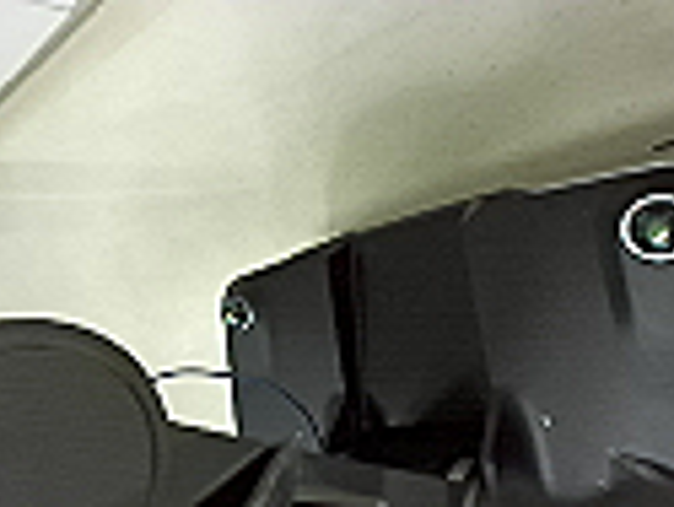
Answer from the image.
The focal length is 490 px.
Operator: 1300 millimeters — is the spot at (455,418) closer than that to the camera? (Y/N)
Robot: Y.
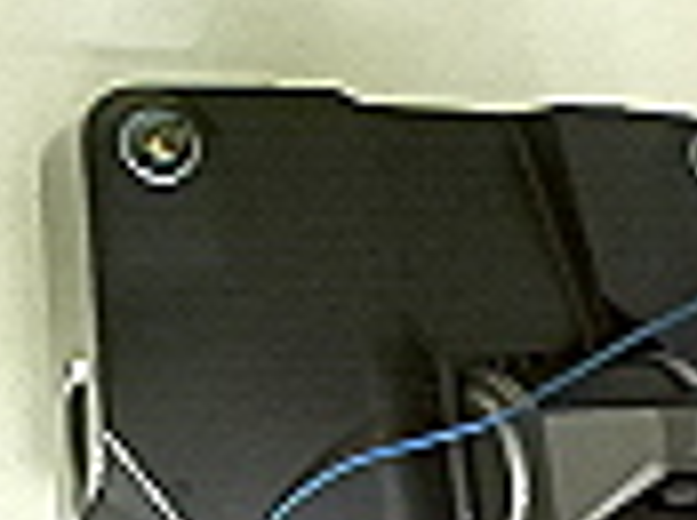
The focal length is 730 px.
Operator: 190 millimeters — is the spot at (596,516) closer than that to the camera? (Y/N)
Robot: N.
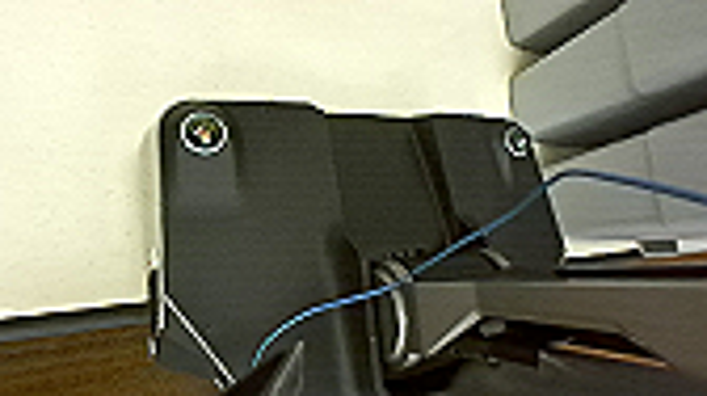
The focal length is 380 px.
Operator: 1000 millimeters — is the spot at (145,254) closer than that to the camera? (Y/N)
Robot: Y.
